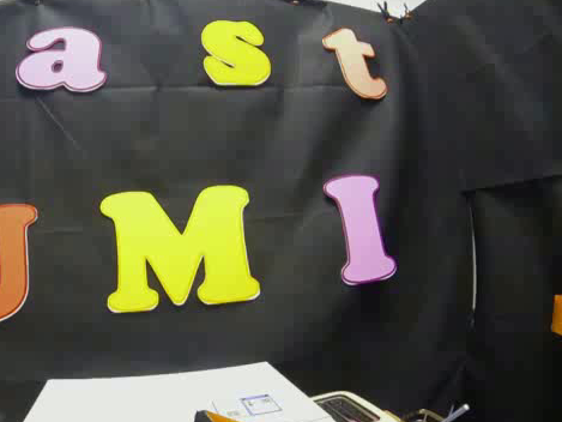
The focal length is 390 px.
- From this vantage point, how far off is the spot at pixel column 403, row 120, in meters?
- 1.050 meters
- depth check: the spot at pixel column 96, row 357 beyond the spot at pixel column 330, row 86? Write 1 for yes and 0 for no.
- 0
- Need depth of the spot at pixel column 369, row 351 from the camera. Give it in meters.
- 0.908 meters
- Tell me how far it is between the spot at pixel column 330, row 86 and the spot at pixel column 369, row 351. Give it in meters.
- 0.775 meters
- How far does the camera sit from the spot at pixel column 107, row 149, in meters?
- 0.771 meters
- What's the camera depth reading for the spot at pixel column 414, row 112, in meters?
- 1.060 meters
- does the camera sit more than 0.69 meters from the spot at pixel column 325, row 178
Write 1 for yes and 0 for no.
- 1
